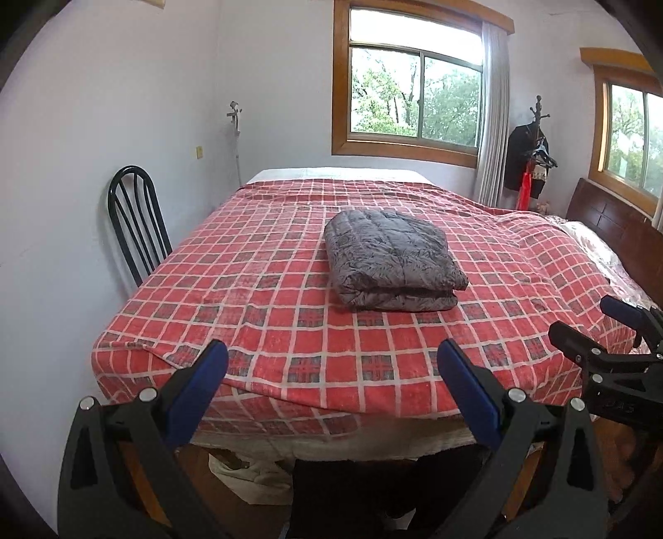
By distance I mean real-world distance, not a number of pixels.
distance from the point at (425,297) to the point at (446,76) is roughly 2.557 m
The point at (515,252) and the point at (424,104) sit about 2.071 m from each other.
The actual distance between the point at (353,176) and the point at (436,258) is close to 0.983 m.
The estimated depth of the point at (446,76) from the camera is 1.734 m.
